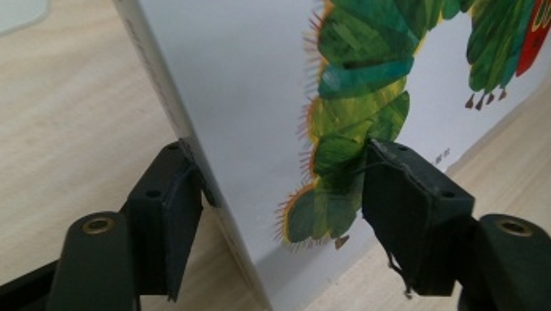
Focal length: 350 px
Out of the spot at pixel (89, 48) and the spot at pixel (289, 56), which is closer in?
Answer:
The spot at pixel (289, 56)
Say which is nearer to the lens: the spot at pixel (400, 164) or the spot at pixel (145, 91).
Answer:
The spot at pixel (400, 164)
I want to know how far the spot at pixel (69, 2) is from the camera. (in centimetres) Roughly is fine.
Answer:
14 cm
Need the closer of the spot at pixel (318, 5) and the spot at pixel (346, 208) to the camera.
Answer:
The spot at pixel (318, 5)
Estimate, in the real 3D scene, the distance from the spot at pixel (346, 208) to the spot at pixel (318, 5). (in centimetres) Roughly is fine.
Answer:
6 cm
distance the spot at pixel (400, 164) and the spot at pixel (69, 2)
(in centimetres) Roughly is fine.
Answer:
15 cm
